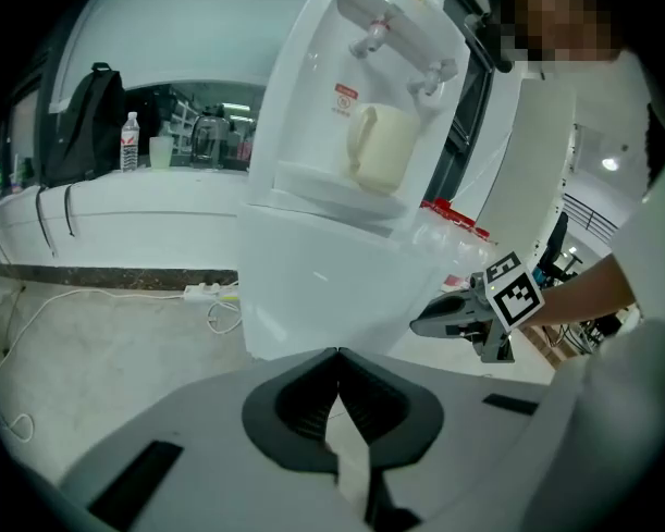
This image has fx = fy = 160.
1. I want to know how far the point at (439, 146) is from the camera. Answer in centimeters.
22.9 centimetres.
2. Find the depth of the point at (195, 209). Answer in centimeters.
36.6 centimetres.
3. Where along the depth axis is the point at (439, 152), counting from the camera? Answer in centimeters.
23.6 centimetres.
